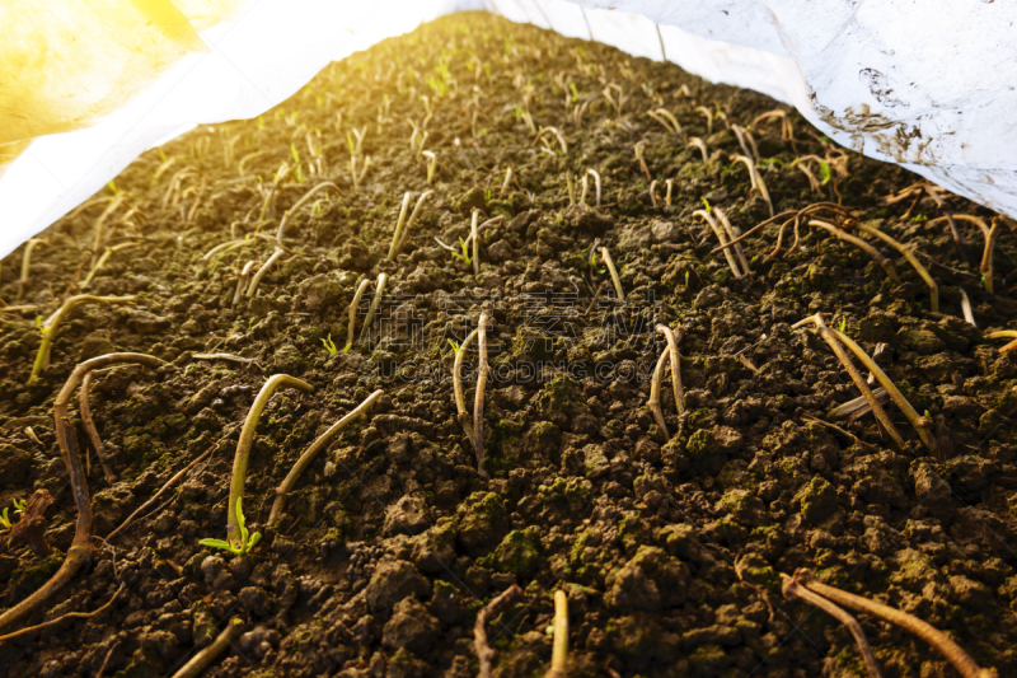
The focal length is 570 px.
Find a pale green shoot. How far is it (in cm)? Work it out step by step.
Pixel: (244, 537)
Edge pixels: (212, 547), (259, 532)
Apparent size = √((259 - 212)² + (547 - 532)²) = 49 px
True size ≈ 3.0 cm
Distance = focal length · true size / apparent size = 570 · 3.0 / 49 = 34.9 cm
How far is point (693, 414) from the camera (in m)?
0.390
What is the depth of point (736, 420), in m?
0.386
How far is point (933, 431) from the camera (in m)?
0.367
